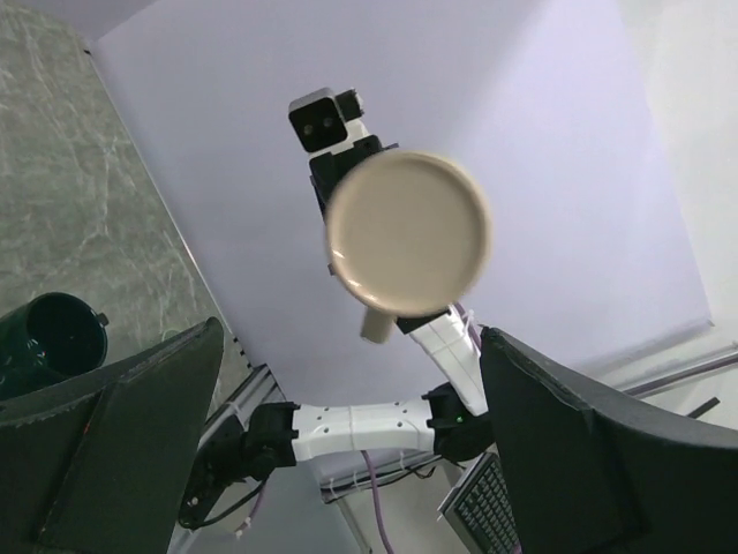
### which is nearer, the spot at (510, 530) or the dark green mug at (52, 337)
The dark green mug at (52, 337) is nearer the lens.

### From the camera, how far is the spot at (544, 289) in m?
0.876 m.

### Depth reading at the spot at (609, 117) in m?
Depth: 0.796 m.

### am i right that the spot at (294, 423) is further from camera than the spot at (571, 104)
No

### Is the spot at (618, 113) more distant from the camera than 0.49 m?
Yes

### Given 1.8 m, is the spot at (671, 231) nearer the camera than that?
Yes

